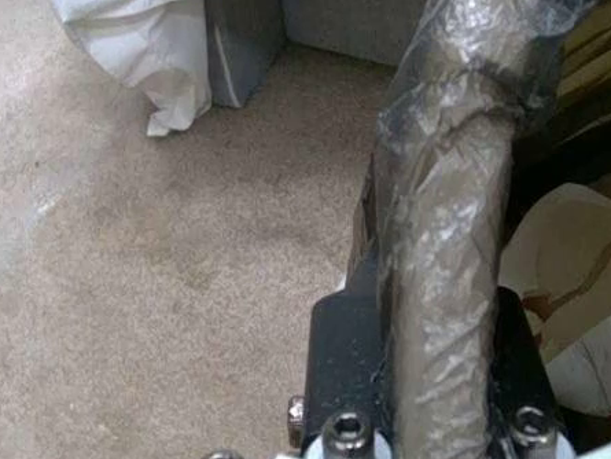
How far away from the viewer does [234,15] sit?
0.68 metres

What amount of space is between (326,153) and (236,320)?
0.17 meters

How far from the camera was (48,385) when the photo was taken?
581 millimetres

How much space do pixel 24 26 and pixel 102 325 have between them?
1.481 ft

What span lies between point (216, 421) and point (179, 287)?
0.390ft

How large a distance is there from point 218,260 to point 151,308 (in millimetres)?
68

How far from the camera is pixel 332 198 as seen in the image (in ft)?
2.13

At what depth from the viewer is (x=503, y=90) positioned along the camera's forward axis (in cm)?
9.8

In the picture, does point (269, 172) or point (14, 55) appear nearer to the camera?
point (269, 172)

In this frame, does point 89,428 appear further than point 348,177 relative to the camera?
No

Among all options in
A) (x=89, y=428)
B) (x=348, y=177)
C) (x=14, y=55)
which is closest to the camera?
(x=89, y=428)

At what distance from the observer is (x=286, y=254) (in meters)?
0.62

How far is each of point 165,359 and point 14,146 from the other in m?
0.32

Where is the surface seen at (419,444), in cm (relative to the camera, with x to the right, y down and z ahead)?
(1.6, 2.3, 9.5)

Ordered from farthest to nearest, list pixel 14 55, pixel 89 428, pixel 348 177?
1. pixel 14 55
2. pixel 348 177
3. pixel 89 428

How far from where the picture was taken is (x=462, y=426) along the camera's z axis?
0.10 m

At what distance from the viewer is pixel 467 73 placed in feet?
0.32

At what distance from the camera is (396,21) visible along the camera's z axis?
0.69m

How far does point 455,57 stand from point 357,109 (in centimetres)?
62.4

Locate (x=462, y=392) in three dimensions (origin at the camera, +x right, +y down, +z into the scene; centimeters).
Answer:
(2.3, 1.8, 9.7)

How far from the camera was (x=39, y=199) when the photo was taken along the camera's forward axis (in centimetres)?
71.4

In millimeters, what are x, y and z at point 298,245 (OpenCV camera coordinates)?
(-5, 11, 622)

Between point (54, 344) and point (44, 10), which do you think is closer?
point (54, 344)
